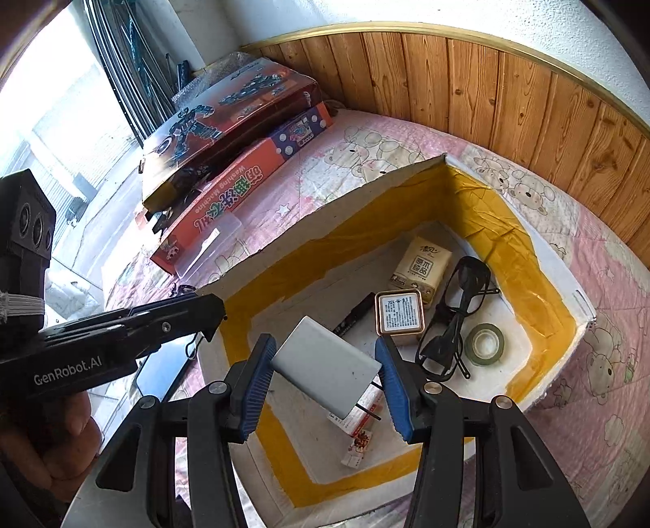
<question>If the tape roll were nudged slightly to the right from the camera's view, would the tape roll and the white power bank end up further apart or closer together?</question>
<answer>further apart</answer>
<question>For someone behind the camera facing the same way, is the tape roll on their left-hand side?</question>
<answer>no</answer>
